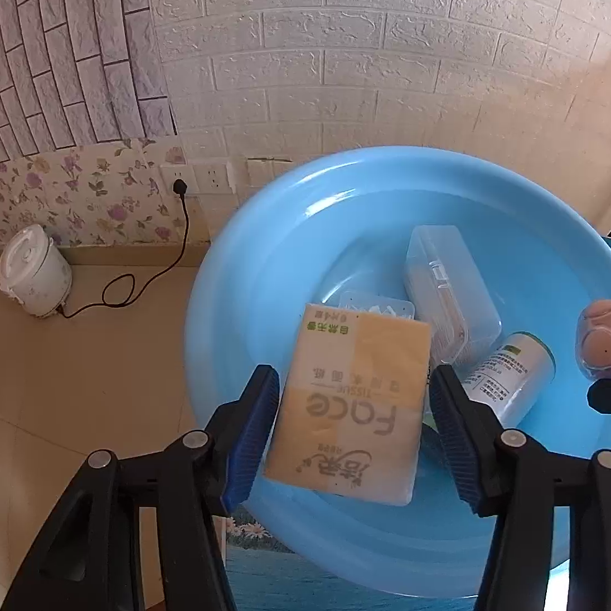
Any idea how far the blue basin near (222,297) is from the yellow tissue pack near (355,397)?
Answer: 8.2 cm
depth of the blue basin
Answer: 14.9 cm
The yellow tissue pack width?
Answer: 4.4 cm
